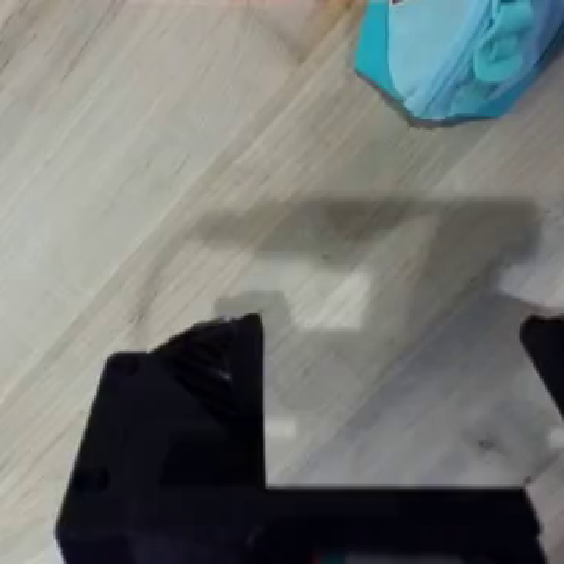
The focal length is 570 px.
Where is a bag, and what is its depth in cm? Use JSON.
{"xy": [466, 55], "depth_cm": 21.1}
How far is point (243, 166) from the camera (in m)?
0.295
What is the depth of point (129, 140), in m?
0.302
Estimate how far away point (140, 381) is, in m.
0.146
